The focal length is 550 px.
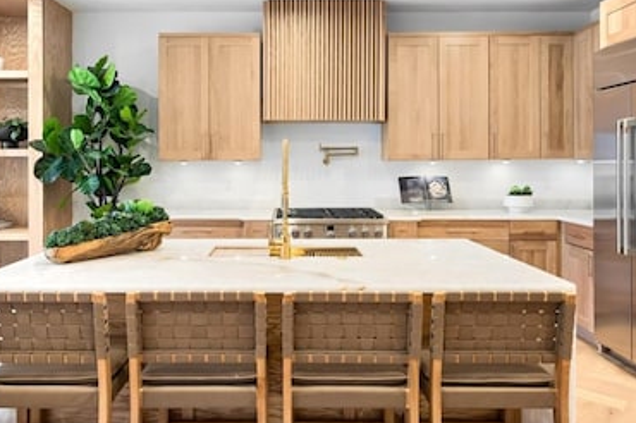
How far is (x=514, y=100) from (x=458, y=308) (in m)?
3.31

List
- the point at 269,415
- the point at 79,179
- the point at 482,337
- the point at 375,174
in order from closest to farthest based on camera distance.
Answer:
the point at 482,337 → the point at 269,415 → the point at 79,179 → the point at 375,174

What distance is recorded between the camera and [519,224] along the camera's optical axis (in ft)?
14.6

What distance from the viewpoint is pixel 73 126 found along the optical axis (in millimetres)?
4185

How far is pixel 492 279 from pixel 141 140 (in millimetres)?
3593

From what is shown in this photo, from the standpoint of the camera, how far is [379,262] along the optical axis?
87.6 inches

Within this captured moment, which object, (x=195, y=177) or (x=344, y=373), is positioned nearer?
(x=344, y=373)

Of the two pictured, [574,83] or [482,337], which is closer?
[482,337]

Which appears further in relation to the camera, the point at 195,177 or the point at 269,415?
the point at 195,177

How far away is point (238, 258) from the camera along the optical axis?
225 cm

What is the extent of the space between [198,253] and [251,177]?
8.51 feet

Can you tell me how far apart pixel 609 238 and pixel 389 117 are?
6.07 feet

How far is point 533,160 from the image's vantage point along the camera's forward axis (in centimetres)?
500

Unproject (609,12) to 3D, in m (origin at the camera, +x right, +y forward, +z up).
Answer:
(1.93, 3.69, 1.33)

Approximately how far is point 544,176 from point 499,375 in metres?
3.60

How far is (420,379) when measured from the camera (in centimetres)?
198

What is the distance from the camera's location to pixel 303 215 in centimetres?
431

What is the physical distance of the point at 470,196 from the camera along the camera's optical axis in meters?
5.11

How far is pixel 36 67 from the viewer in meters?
4.16

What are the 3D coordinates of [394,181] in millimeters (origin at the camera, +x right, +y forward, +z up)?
(686, 5056, 289)

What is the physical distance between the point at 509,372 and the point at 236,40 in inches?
136

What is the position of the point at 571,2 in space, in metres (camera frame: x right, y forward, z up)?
(2.13, 4.66, 1.78)

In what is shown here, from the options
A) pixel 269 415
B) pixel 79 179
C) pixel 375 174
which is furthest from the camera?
pixel 375 174
